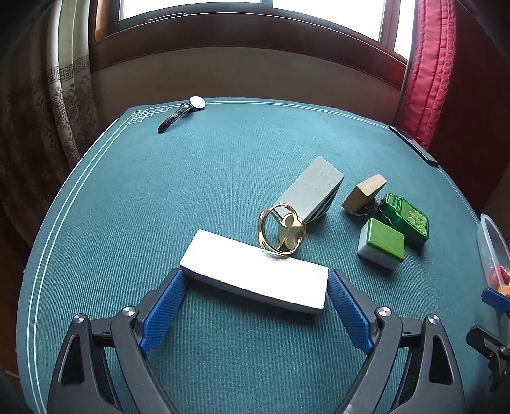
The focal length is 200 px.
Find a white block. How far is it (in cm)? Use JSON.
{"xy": [255, 274], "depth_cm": 10.9}
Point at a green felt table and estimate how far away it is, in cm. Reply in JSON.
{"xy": [159, 197], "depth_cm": 16.3}
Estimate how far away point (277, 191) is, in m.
0.180
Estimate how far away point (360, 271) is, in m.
0.133
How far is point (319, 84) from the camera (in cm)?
48.2
